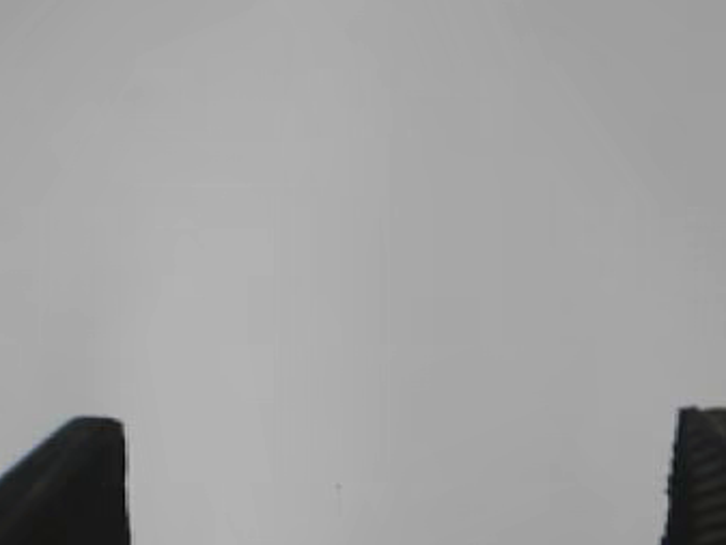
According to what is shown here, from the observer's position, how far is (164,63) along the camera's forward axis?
1.617 feet

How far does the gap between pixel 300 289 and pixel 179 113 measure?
0.359 feet

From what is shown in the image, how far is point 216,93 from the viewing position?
0.48 meters

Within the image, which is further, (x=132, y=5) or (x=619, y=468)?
(x=132, y=5)

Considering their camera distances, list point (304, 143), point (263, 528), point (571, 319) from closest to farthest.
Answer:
point (263, 528), point (571, 319), point (304, 143)

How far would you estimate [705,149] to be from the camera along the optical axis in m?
0.48

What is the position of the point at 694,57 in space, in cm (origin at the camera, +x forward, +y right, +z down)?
(51.3, 16.3, -10.6)

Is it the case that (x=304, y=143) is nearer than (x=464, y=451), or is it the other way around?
(x=464, y=451)

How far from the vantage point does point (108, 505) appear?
111 millimetres

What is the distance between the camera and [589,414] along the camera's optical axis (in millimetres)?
396

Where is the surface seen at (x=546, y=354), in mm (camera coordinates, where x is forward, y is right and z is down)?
(410, 72, 32)

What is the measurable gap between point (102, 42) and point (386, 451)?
243 mm

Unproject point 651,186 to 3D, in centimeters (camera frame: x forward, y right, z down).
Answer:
(46.4, 12.8, -3.8)

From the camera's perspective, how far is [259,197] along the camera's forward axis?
1.476ft

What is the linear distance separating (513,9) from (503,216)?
13.4cm

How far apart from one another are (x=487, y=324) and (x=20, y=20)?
0.27m

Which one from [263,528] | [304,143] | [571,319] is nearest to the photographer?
[263,528]

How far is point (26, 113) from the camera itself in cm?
47.0

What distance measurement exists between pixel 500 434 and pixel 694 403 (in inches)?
3.04

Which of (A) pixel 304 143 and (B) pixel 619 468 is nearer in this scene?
(B) pixel 619 468

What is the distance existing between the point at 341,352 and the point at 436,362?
0.04 m

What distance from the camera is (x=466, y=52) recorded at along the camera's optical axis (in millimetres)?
507

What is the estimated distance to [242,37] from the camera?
0.51 metres
